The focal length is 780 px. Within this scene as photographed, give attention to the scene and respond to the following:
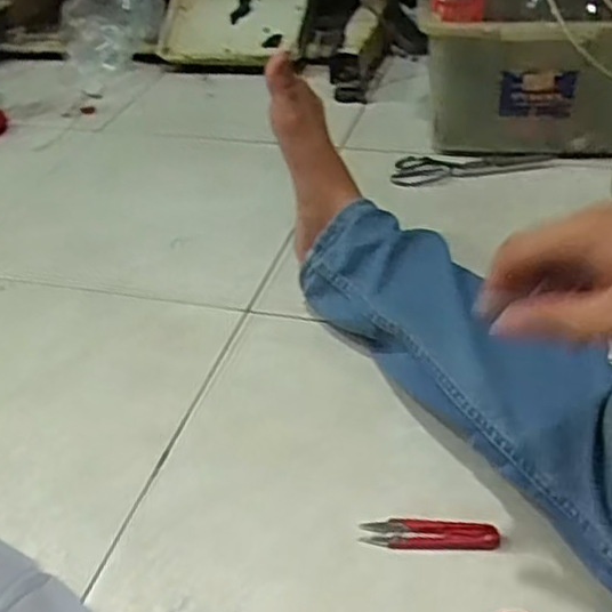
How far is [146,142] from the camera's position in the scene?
118.3 cm

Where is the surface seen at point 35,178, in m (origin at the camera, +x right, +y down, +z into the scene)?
(-0.393, -0.185, 1.140)

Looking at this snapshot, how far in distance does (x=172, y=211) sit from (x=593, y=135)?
0.562 m

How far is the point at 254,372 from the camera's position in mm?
766

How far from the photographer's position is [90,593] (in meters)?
0.578

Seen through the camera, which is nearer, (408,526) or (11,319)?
(408,526)

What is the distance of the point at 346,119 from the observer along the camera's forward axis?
1268 millimetres

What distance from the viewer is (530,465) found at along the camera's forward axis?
0.565 m

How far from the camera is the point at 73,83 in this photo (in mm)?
1420

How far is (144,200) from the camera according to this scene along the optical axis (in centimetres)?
103.3

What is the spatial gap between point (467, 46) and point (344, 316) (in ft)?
1.366

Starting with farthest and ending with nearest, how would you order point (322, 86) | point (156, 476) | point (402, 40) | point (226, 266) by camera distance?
point (402, 40) > point (322, 86) > point (226, 266) > point (156, 476)

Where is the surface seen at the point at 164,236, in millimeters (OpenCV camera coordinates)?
(-178, -87, 985)

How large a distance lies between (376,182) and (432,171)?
0.252ft

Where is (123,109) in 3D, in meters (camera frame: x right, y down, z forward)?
(-0.305, -0.329, 1.315)

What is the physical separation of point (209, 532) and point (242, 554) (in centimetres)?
3.4

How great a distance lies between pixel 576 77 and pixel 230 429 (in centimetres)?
63.1

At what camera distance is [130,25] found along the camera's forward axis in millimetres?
1475

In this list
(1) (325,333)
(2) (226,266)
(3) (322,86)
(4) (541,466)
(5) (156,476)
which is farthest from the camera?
(3) (322,86)

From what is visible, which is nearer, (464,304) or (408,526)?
(408,526)

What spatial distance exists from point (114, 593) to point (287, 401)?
23.7 cm

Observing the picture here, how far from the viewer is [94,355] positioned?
81.6cm

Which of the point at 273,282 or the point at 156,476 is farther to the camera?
the point at 273,282
